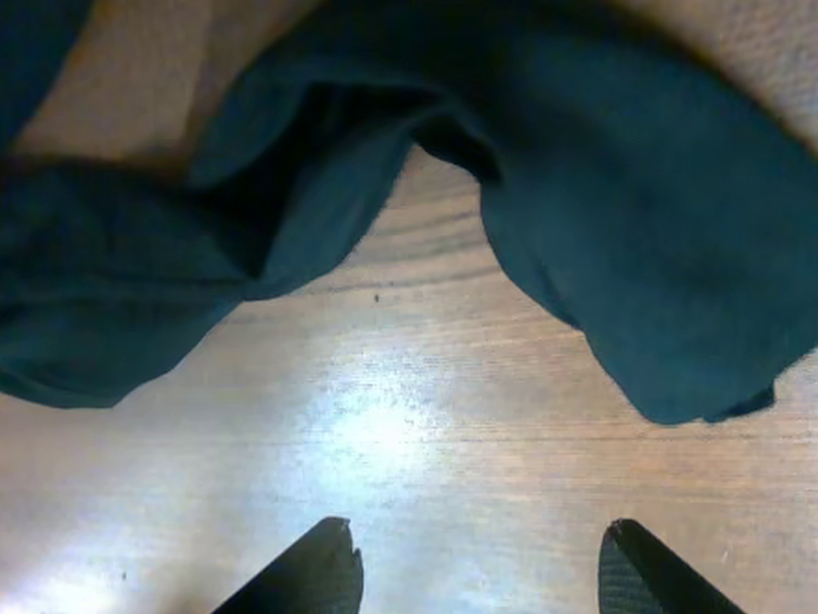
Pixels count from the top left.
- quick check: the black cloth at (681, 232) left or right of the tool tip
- My answer: right.
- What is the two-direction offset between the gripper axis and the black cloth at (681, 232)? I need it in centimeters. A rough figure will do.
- Shift 6 cm right and 3 cm up.
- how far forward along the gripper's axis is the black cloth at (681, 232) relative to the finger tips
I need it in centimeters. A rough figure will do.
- Approximately 9 cm.
